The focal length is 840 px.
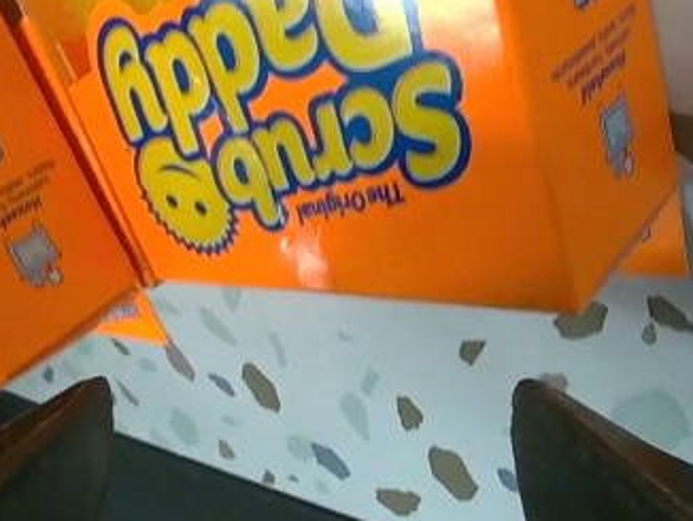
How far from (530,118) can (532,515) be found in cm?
6.8

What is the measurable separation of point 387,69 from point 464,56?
0.041ft

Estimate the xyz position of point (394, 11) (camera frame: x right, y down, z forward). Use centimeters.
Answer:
(0.6, -3.3, 11.2)

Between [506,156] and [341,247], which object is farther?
[341,247]

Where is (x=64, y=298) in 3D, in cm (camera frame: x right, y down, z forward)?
(-6.0, 0.8, 17.4)

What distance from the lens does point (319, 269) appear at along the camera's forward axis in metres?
0.151

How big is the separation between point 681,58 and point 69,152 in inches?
4.68

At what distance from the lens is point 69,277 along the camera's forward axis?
17.5cm

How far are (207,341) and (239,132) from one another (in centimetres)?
14.0

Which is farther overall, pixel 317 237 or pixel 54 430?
pixel 317 237

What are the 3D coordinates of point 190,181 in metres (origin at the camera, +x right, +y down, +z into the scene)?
(-0.030, -0.015, 0.160)

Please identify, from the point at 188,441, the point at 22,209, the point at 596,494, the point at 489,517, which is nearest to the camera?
the point at 596,494

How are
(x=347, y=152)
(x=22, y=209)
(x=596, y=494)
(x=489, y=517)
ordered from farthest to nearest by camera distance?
(x=489, y=517)
(x=22, y=209)
(x=347, y=152)
(x=596, y=494)

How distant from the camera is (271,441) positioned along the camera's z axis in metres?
0.281

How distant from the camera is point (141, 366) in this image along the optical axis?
1.029 ft

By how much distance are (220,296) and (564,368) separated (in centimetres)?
11.2

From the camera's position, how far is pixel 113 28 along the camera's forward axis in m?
0.150

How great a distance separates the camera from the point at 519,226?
0.119 meters

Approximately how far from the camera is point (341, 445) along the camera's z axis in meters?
0.257

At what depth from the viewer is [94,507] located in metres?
0.135

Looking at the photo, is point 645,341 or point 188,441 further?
point 188,441

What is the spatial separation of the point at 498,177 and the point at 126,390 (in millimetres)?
251

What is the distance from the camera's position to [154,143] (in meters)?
0.160
